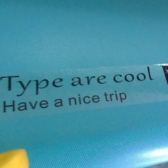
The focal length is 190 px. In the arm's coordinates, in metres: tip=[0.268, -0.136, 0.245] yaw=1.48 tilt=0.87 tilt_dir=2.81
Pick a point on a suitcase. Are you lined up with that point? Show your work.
Suitcase: pixel (86, 17)
Going straight down, the gripper lands at: (85, 159)
Gap right in the image ≈ -0.005 m
Gap up in the image ≈ 0.115 m
Image right, in the arm's axes = (cos(yaw), sin(yaw)) = (cos(1.48), sin(1.48)) = (0.091, 0.996)
Image up, in the arm's axes = (-sin(yaw), cos(yaw)) = (-0.996, 0.091)
Move = gap right * image right + gap up * image up = -0.005 * (0.091, 0.996) + 0.115 * (-0.996, 0.091) = (-0.115, 0.005) m
New position = tip + move = (0.268, -0.136) + (-0.115, 0.005) = (0.153, -0.131) m
Length of the move = sqrt((-0.115)^2 + 0.005^2) = 0.115 m
Lined up (within 0.02 m)? 0.115 >= 0.02, so no
